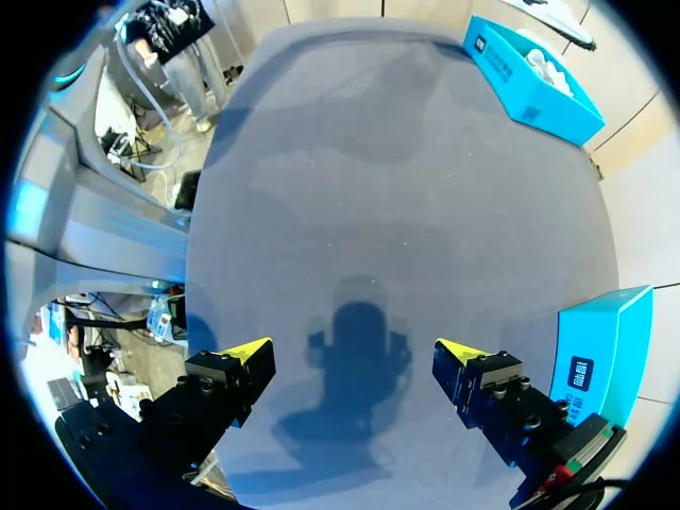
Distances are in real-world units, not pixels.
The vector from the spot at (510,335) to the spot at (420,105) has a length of 0.43 m.
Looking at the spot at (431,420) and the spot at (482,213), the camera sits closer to the spot at (431,420).
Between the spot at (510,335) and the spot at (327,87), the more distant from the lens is the spot at (327,87).
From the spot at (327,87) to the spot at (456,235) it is 0.38 m.
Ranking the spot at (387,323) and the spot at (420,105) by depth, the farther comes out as the spot at (420,105).
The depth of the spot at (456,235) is 0.29 m.
